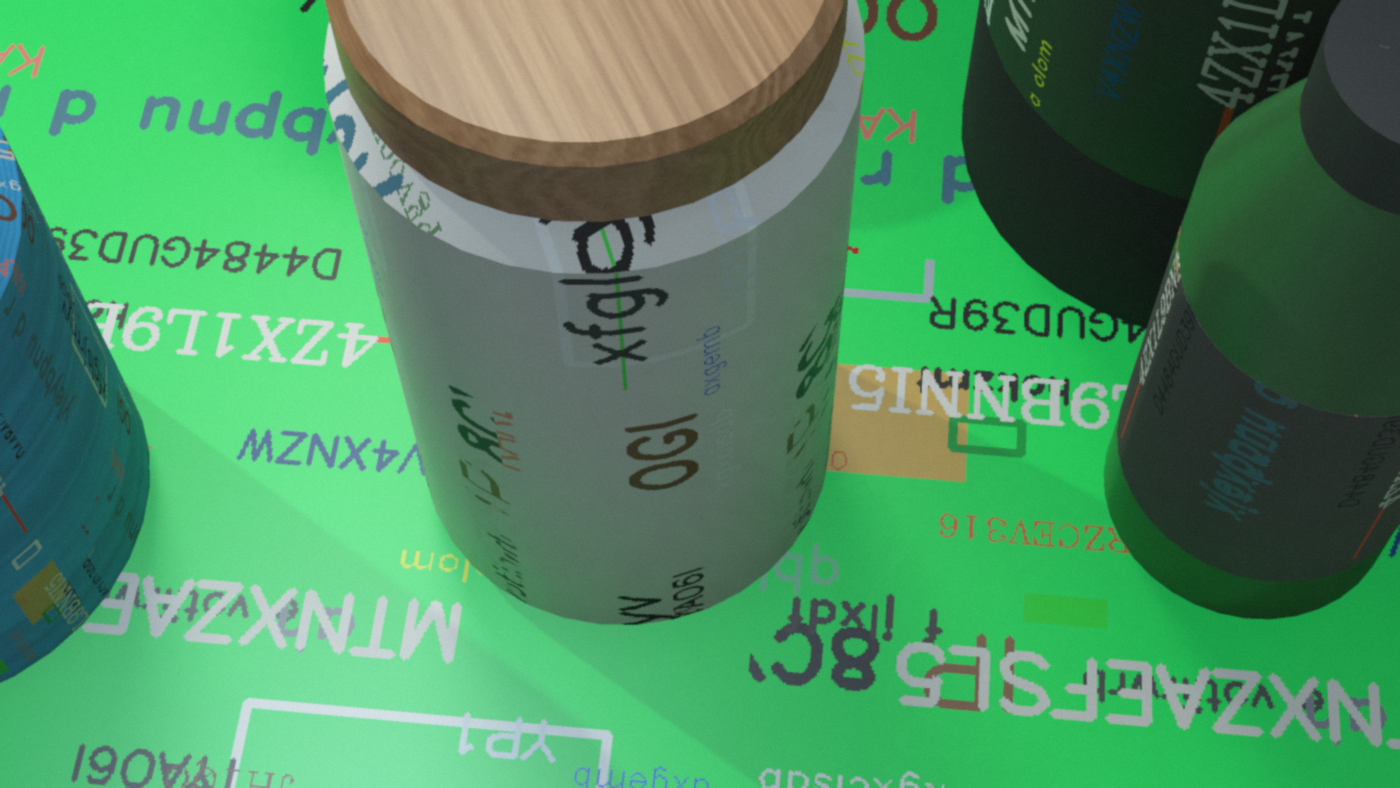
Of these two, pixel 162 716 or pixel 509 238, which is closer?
pixel 509 238

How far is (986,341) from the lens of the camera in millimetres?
382

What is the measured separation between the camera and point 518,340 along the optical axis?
27.3 centimetres

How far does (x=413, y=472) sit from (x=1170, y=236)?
134mm

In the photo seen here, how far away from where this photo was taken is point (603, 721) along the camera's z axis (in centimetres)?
34.7

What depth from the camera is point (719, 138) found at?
245mm

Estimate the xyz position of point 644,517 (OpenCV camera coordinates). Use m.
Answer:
(-0.008, 0.018, 0.315)

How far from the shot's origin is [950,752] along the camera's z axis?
344 mm

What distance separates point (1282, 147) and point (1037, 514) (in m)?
0.100

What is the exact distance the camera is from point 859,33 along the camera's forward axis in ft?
0.899

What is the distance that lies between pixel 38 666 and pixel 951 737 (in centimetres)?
15.0

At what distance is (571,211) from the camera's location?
9.87 inches

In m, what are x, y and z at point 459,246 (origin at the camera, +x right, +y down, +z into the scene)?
(-0.029, -0.018, 0.259)

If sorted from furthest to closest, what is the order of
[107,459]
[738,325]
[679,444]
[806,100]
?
[107,459] → [679,444] → [738,325] → [806,100]

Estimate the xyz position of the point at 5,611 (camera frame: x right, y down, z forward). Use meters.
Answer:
(-0.107, 0.033, 0.330)

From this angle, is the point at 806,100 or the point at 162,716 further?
the point at 162,716

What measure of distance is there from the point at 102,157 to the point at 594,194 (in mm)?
186

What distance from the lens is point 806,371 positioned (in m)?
0.307

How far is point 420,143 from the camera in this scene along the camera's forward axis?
0.249 metres

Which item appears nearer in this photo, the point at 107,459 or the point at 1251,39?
the point at 1251,39

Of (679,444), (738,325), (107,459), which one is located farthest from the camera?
(107,459)

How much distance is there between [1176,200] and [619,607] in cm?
11.2

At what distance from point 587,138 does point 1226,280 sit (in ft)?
0.321
